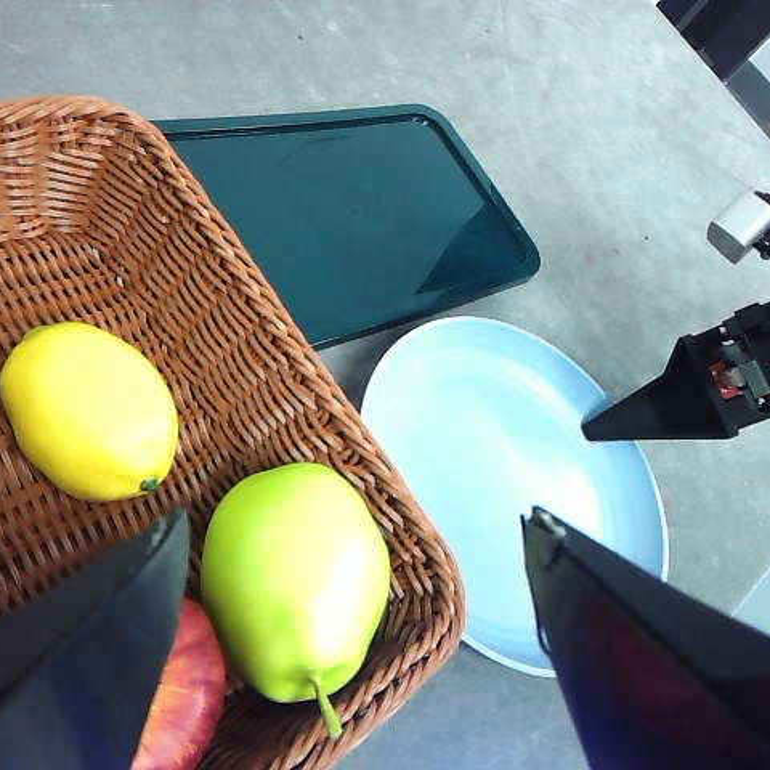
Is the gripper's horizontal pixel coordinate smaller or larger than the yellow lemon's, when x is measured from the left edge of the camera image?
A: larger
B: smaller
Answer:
A
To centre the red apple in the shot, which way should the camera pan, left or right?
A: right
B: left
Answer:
B
